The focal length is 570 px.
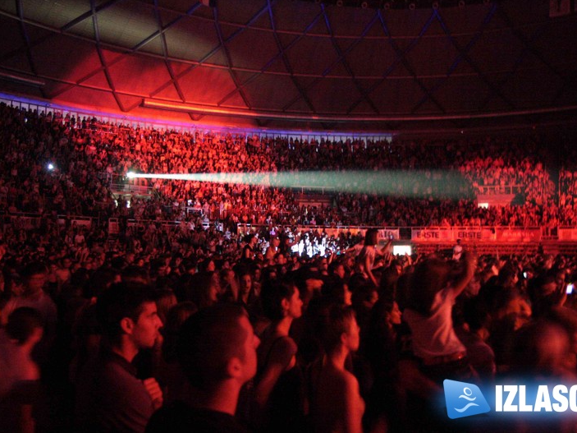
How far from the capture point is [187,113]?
3319cm

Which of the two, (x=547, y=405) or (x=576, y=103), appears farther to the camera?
(x=576, y=103)

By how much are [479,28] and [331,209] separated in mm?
12255

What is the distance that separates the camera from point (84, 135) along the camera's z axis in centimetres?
2774

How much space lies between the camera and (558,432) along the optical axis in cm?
304

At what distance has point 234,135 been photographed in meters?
34.7

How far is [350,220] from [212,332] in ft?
90.3

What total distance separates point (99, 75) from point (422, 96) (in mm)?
17997

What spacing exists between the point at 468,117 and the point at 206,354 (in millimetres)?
33986

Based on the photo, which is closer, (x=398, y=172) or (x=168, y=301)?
(x=168, y=301)

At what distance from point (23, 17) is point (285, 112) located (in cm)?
1470

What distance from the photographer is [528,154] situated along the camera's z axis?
31527 millimetres

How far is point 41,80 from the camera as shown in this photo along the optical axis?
2756cm

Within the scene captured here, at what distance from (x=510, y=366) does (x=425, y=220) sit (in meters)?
25.5

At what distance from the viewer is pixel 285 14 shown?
98.7 ft

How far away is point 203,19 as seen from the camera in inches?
1141

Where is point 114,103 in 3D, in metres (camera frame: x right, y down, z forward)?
(-9.41, -6.08, 31.02)

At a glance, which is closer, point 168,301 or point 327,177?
point 168,301

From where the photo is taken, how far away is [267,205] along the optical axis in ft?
96.1

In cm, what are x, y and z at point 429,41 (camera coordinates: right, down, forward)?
(768, -951, 3125)

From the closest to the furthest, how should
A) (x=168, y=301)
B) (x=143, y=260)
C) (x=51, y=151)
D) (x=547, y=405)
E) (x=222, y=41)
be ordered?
1. (x=547, y=405)
2. (x=168, y=301)
3. (x=143, y=260)
4. (x=51, y=151)
5. (x=222, y=41)

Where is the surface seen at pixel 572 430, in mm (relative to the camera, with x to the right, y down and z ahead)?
(1450, 1090, 2938)

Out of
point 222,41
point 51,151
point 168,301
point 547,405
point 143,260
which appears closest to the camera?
point 547,405
